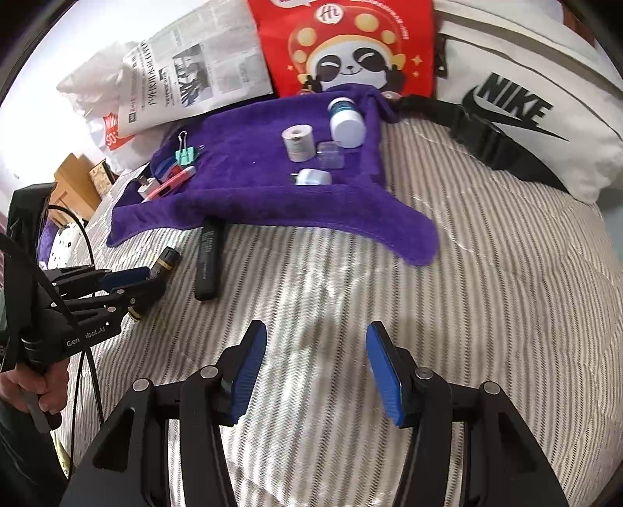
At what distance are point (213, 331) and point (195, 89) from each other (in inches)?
14.41

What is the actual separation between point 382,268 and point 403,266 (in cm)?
1.5

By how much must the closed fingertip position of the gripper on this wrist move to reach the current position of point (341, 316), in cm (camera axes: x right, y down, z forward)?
(1.4, -0.5, 1.8)

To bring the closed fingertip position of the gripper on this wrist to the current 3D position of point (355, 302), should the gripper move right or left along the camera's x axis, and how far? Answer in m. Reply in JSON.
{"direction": "right", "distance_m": 0.024}

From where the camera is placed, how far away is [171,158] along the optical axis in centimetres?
25.6

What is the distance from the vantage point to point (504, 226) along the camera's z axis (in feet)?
0.504

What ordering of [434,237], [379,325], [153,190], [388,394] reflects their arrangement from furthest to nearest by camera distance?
[153,190] → [434,237] → [379,325] → [388,394]

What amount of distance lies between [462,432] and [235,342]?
15.7 centimetres

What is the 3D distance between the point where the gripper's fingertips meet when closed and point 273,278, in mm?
60

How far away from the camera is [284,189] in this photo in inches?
6.46

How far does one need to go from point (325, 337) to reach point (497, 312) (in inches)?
4.59

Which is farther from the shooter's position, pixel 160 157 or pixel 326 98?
pixel 160 157

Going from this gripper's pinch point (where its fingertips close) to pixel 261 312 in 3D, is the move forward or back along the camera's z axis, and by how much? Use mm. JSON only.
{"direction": "forward", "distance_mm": 31}

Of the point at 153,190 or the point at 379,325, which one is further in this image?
the point at 153,190

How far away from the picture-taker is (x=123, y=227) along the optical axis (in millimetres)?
240

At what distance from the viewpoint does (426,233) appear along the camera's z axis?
0.466 ft

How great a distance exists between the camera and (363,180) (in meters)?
0.150

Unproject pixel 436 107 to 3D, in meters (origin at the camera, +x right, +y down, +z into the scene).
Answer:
(0.155, -0.204, 0.234)

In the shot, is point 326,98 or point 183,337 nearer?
point 183,337

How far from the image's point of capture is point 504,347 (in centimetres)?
11.1

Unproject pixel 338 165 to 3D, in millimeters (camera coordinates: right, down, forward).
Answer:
(21, -93, 212)

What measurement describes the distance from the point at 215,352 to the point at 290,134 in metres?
0.206

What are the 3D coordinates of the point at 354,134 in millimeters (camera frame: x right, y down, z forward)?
(38, -131, 214)

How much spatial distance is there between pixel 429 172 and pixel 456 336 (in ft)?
0.503

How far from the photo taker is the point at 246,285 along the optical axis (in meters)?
0.173

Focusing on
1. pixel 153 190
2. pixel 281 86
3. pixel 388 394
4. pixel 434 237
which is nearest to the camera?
pixel 388 394

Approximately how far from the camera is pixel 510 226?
15.3cm
